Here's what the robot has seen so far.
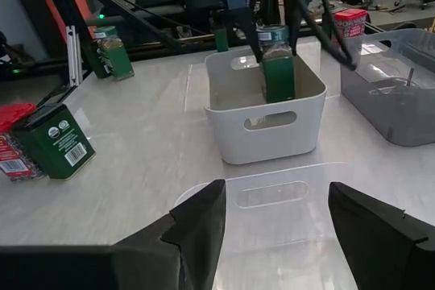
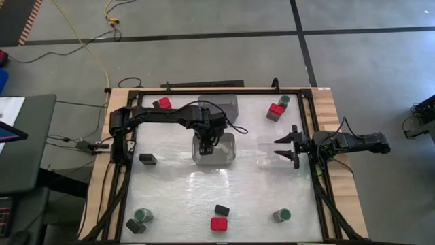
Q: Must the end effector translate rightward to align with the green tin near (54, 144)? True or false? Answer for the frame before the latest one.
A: false
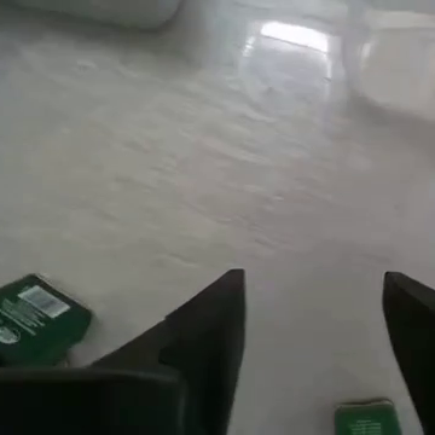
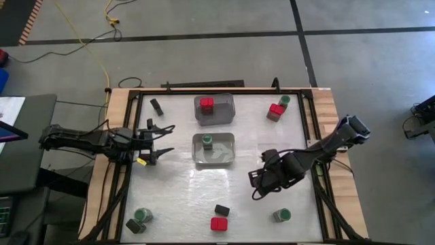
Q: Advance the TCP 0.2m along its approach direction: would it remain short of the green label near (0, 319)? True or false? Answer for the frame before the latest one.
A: false
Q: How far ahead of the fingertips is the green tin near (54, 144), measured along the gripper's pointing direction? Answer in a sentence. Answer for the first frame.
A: Depth-wise, along the approach, the green tin near (54, 144) lies in front of the fingers by 0.202m.
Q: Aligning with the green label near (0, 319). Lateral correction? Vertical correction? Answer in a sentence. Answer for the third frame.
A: To line the gripper up with the green label near (0, 319), it should move 0.182m left and 0.087m down.
